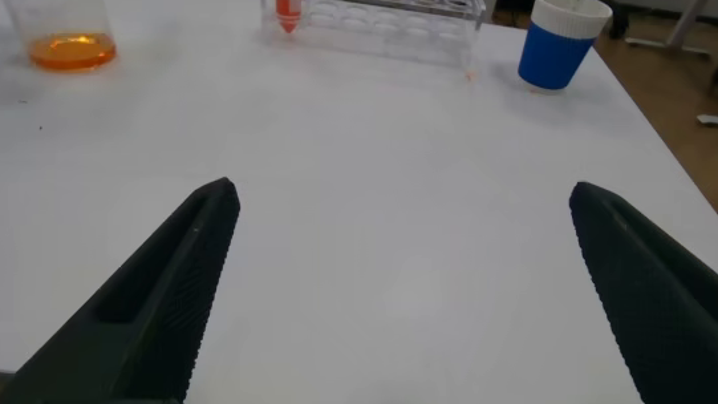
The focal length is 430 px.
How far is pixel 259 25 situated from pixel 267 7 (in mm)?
38

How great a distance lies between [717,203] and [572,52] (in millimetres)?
1596

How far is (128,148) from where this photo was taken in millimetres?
346

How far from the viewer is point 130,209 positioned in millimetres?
299

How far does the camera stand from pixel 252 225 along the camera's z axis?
30.0 centimetres

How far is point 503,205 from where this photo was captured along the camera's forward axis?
34.1 cm

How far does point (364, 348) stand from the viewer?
241 mm

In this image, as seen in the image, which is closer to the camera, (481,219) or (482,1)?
(481,219)

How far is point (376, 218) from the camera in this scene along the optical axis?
12.45 inches

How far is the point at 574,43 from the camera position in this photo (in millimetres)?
436

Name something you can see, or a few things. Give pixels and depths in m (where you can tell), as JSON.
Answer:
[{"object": "beaker", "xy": [69, 29]}, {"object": "cup", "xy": [560, 36], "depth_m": 0.434}]

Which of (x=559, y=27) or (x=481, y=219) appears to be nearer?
(x=481, y=219)

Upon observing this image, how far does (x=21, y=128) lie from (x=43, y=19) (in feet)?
0.341

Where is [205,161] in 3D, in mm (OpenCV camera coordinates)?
(-121, -32, 343)

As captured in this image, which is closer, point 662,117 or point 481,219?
point 481,219

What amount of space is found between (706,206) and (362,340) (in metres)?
0.335

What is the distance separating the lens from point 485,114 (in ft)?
1.439

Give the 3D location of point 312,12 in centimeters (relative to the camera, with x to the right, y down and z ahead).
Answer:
(-5.5, -22.5, 51.9)
